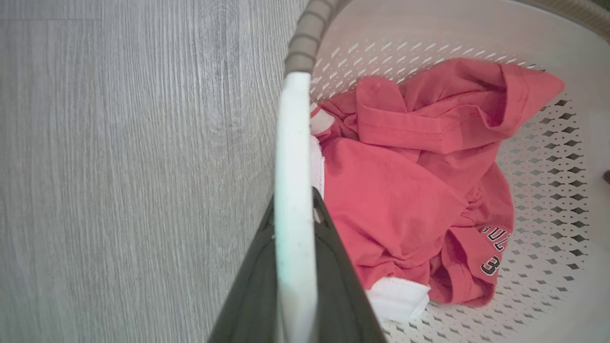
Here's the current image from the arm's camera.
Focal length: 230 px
**How far away does the point at (x=158, y=246) sit from the point where this was shot?
[1] 10.9 cm
[2] 19.6 cm
[3] 6.0 cm**
[2] 19.6 cm

**How far away from the viewer does the point at (x=165, y=15) sit?
[1] 15.0 cm
[2] 21.0 cm**
[2] 21.0 cm

**Tell me whether the point at (x=436, y=41) is closer to the camera than the point at (x=431, y=293).
[1] No
[2] Yes**
[2] Yes

